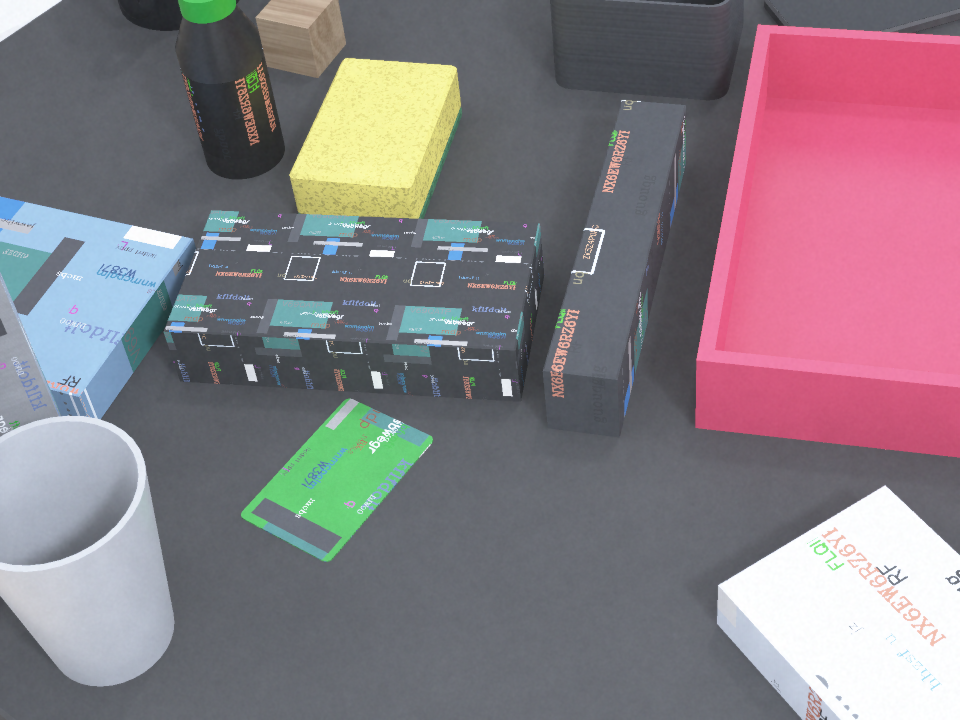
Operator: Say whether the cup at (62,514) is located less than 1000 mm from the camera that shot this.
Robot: Yes.
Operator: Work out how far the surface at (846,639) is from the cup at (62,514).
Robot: The vector from the surface at (846,639) to the cup at (62,514) has a length of 338 mm.
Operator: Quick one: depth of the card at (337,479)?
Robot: The distance from the camera to the card at (337,479) is 773 mm.
